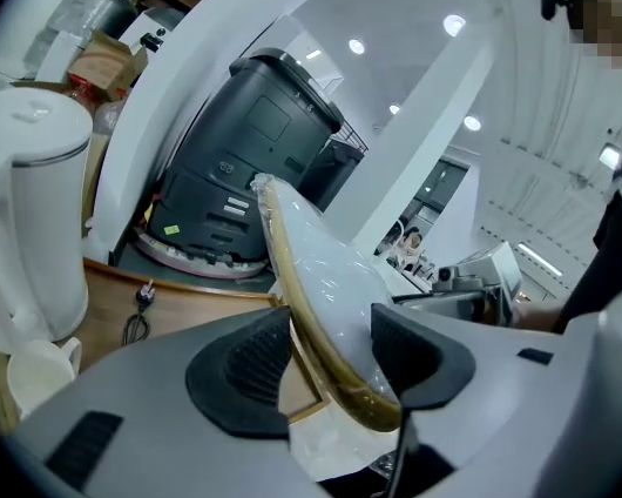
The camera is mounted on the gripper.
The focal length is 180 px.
(1) Could you work out the distance between the surface at column 194, row 176 and the tan-edged slippers at pixel column 310, row 262?
A: 121.2cm B: 204.7cm C: 71.7cm
Solution: C
(2) How far is the tan-edged slippers at pixel column 310, row 262 from me, looking through this camera?
A: 40.9cm B: 11.2cm C: 21.4cm
Solution: B
(3) how far the surface at column 352, row 297 from the surface at column 336, row 86
A: 636.4cm B: 314.5cm C: 1287.8cm D: 155.4cm
Solution: A
(4) the depth at the surface at column 336, row 86?
A: 703.1cm B: 401.4cm
Solution: B
(5) From where this photo was taken, how far away is the surface at column 444, row 81?
A: 93.4cm B: 25.4cm C: 48.7cm
Solution: C
(6) how far apart the surface at column 444, row 81 and the surface at column 254, row 129
A: 96.1cm B: 152.0cm C: 60.8cm D: 240.4cm
Solution: A
